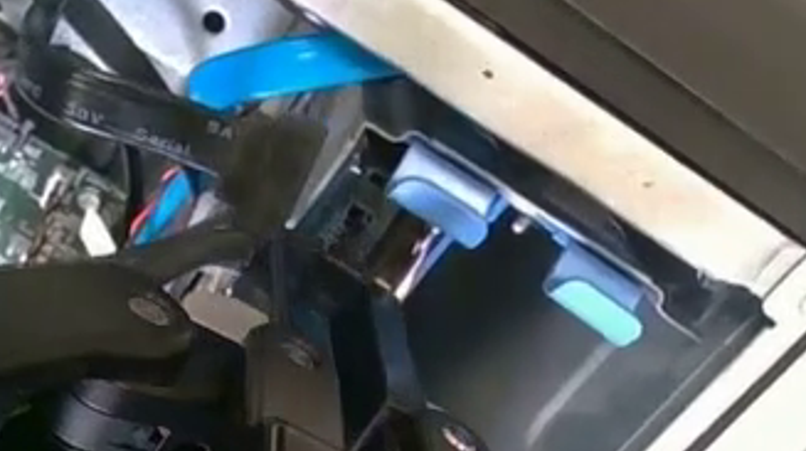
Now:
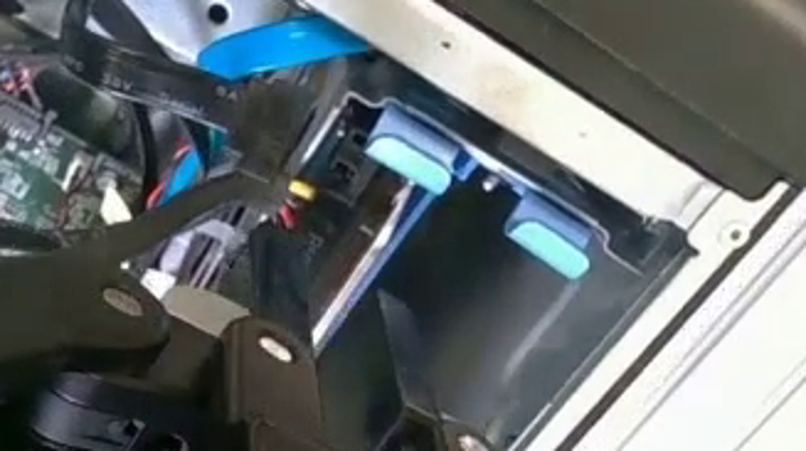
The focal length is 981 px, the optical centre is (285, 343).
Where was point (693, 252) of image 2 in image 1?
[768, 322]
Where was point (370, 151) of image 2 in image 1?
[391, 194]
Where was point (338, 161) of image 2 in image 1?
[353, 204]
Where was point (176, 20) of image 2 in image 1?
[166, 28]
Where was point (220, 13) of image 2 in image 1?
[217, 22]
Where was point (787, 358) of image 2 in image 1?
out of view
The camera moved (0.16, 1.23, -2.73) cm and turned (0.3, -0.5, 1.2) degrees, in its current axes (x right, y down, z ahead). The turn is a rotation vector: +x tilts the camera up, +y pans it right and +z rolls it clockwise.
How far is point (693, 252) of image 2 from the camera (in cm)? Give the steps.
In image 1: (768, 322)
Lens distortion: small
Without the rotation = (768, 322) rotated by (-0.3, 0.5, -1.2) degrees = (778, 317)
Parallax in x = 778 - 693 = 85 px
Pixels from centre = 778 - 285 = 493 px
Depth = (focal length * move right - pixels from centre * move ahead) / parallax = (981 * 0.16 - 493 * (-2.73)) / 85 = (156.96 - (-1345.89)) / 85 = 1502.85 / 85 = 17.7 cm
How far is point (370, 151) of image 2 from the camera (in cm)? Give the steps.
In image 1: (391, 194)
Lens distortion: small
Without the rotation = (391, 194) rotated by (-0.3, 0.5, -1.2) degrees = (396, 197)
Parallax in y = 197 - 151 = 46 px
Pixels from centre = 197 - 343 = -146 px
Depth = (focal length * move down - pixels from centre * move ahead) / parallax = (981 * 1.23 - (-146) * (-2.73)) / 46 = (1206.63 - 398.58) / 46 = 808.05 / 46 = 17.6 cm
